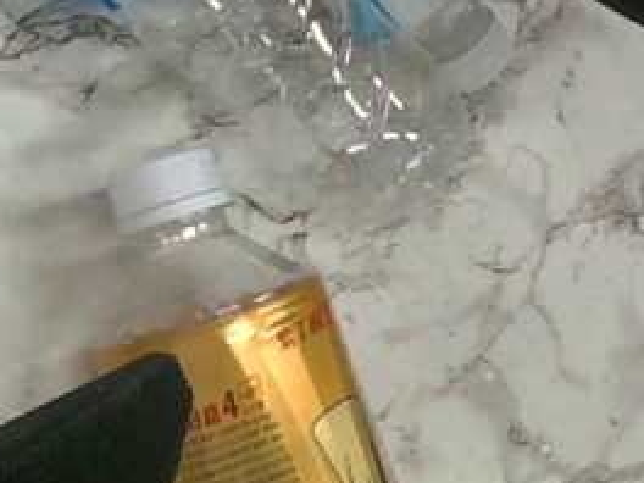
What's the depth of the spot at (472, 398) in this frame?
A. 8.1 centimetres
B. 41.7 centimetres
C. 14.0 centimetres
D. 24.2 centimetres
B. 41.7 centimetres

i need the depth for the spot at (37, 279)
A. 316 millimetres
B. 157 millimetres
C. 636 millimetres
A. 316 millimetres

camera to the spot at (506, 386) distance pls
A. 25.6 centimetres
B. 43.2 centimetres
B. 43.2 centimetres

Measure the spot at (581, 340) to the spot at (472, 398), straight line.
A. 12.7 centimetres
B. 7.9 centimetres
B. 7.9 centimetres

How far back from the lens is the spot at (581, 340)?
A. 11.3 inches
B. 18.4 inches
B. 18.4 inches

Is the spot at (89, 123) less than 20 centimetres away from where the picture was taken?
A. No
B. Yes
A. No

